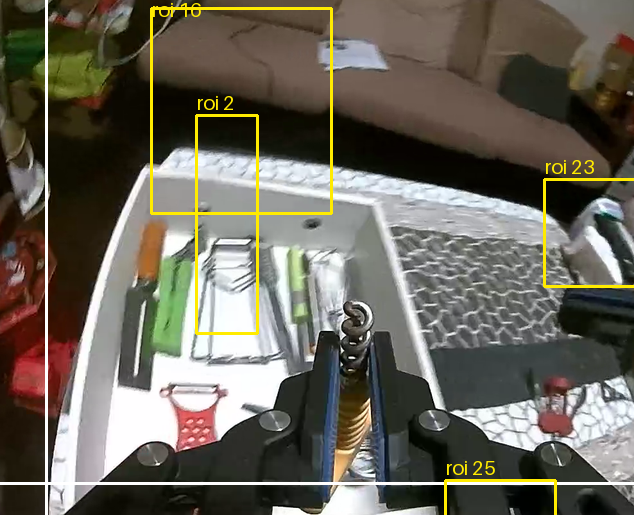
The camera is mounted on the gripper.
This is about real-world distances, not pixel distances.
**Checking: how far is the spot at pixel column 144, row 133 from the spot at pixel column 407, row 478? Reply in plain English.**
1380 millimeters

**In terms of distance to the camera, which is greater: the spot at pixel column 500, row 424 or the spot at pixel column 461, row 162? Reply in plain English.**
It would be the spot at pixel column 461, row 162.

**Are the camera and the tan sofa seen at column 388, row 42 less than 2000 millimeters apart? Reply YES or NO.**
YES.

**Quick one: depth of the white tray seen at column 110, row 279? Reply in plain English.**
350 millimeters, roughly.

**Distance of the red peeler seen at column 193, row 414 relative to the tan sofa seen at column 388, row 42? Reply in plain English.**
Straight line: 1508 millimeters.

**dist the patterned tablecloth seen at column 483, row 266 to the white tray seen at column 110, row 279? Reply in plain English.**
Estimated: 588 millimeters.

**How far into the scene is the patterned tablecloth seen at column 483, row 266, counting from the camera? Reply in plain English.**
Its depth is about 661 millimeters.

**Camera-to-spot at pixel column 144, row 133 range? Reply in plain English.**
Close to 1215 millimeters.

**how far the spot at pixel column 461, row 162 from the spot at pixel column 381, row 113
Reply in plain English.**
The distance is about 364 millimeters.

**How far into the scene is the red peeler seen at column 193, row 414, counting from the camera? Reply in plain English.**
Roughly 370 millimeters.

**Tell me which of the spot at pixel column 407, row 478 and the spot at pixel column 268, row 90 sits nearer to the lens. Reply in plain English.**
I'd say the spot at pixel column 407, row 478.

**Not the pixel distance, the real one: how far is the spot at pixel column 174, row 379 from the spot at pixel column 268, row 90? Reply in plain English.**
It comes to 925 millimeters.

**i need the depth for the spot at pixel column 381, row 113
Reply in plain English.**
It's about 1156 millimeters away.

